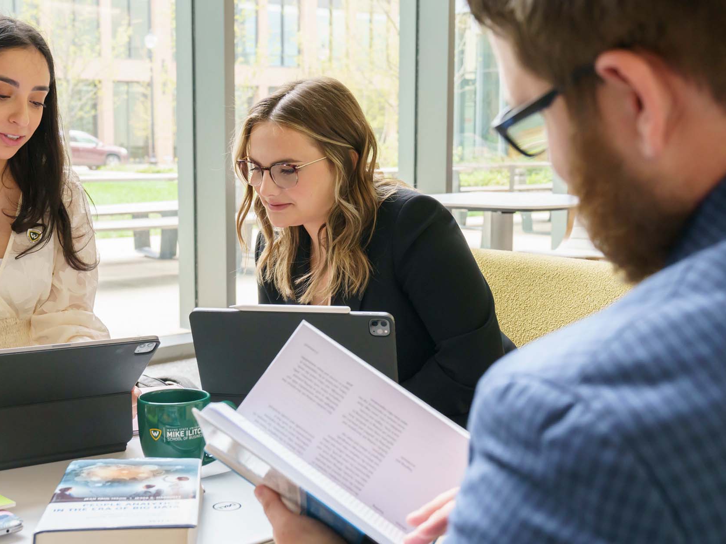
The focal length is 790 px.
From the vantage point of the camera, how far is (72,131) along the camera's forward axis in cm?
353

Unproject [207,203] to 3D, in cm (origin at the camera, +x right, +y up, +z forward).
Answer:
(-74, 32, 371)

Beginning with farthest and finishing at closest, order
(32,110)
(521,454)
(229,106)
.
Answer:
(229,106) > (32,110) > (521,454)

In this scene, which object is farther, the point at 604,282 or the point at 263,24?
the point at 263,24

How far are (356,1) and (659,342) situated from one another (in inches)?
170

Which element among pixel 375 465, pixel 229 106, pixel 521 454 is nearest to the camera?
pixel 521 454

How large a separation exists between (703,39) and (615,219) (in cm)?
13

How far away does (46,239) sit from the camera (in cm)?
194

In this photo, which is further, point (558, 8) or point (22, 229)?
point (22, 229)

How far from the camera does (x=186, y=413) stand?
1.19 meters

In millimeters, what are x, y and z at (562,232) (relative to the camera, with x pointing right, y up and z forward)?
(1326, 267, 5371)

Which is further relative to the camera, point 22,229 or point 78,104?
point 78,104

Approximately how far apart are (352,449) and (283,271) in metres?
1.21

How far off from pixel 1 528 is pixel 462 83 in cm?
427

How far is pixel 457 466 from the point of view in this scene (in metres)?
0.92

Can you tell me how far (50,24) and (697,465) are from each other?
3.58m

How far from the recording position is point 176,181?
382 centimetres

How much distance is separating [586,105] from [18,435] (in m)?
1.02

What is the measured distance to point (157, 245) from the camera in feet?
12.7

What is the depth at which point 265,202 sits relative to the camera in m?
1.94

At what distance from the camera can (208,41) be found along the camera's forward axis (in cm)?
355

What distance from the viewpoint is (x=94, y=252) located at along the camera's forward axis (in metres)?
2.07

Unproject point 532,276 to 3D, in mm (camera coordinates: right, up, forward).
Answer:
(454, -11, 2162)
